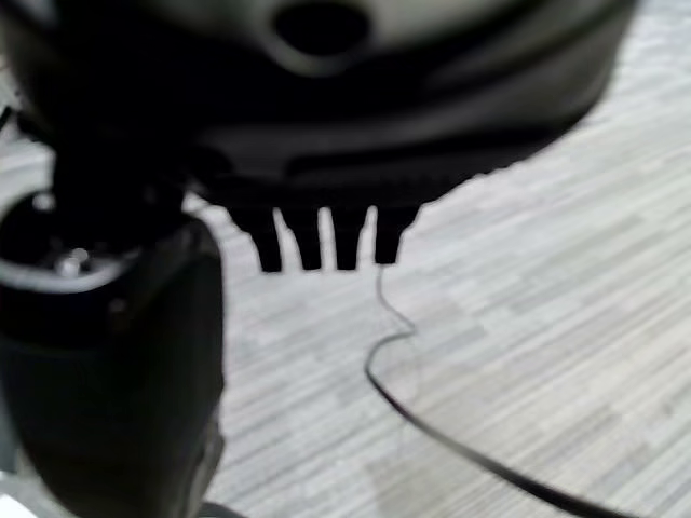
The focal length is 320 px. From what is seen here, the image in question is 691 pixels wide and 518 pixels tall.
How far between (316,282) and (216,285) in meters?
0.717

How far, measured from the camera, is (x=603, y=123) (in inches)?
46.93

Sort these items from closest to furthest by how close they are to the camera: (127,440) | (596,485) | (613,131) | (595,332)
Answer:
(127,440) < (596,485) < (595,332) < (613,131)

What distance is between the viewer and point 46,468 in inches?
2.61

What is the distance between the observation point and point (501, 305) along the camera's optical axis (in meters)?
0.756

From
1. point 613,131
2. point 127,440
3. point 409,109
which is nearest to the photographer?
point 409,109

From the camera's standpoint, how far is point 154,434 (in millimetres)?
75

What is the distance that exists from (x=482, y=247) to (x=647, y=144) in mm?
830

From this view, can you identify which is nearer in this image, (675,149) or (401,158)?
(401,158)

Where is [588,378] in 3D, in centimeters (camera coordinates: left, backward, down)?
(-49.0, -65.3, 21.8)

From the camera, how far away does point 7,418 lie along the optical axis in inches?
2.45

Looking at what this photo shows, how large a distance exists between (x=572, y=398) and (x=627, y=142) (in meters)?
1.011

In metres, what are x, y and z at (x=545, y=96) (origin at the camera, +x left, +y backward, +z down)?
(-0.030, -0.049, -0.026)

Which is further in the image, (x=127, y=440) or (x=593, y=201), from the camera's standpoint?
(x=593, y=201)

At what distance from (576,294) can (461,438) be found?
1.501 ft

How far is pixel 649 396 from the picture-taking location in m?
0.629

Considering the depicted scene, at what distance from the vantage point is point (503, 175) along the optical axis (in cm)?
102.9

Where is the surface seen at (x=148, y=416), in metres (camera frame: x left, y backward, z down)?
(0.043, -0.071, 0.032)

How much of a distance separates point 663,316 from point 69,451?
1036 mm

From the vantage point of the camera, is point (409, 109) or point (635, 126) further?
point (635, 126)

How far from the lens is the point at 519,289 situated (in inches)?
30.82

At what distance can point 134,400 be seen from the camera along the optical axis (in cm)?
6.6

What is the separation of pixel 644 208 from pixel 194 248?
1.266m
